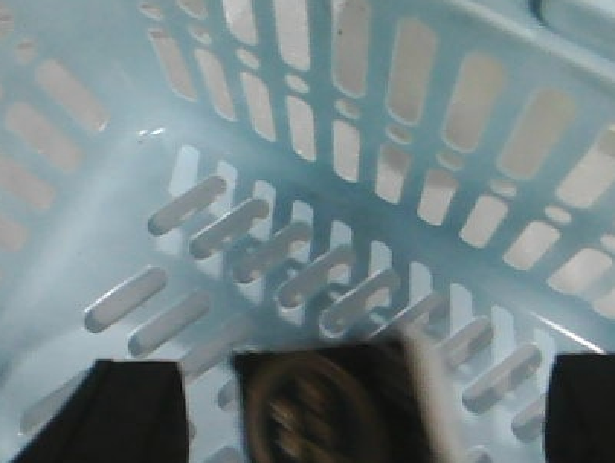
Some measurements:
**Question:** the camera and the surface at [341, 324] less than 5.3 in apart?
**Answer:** no

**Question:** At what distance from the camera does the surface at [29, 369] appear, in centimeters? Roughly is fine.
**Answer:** Depth: 32 cm.

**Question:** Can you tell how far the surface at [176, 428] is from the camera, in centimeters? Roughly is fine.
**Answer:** Maybe 11 cm.

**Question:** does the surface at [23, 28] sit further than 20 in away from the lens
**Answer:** no

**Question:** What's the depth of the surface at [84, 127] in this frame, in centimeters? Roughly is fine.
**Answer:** Roughly 30 cm.

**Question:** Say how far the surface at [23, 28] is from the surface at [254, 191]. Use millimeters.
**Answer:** It's about 120 mm.

